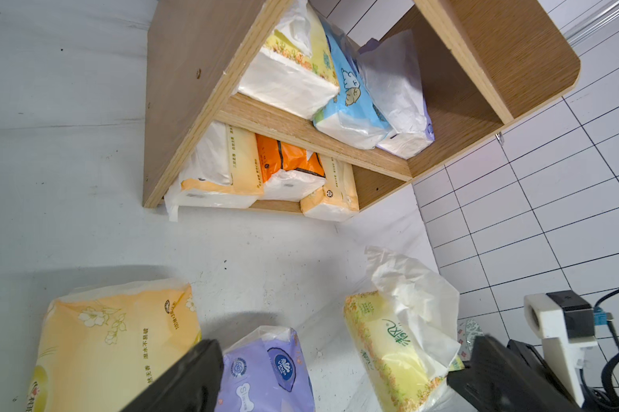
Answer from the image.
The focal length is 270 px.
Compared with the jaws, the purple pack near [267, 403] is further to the left in the image.
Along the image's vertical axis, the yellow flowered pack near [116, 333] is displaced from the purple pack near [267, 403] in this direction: up.
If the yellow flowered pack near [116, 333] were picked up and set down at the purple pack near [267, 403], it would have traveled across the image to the right.
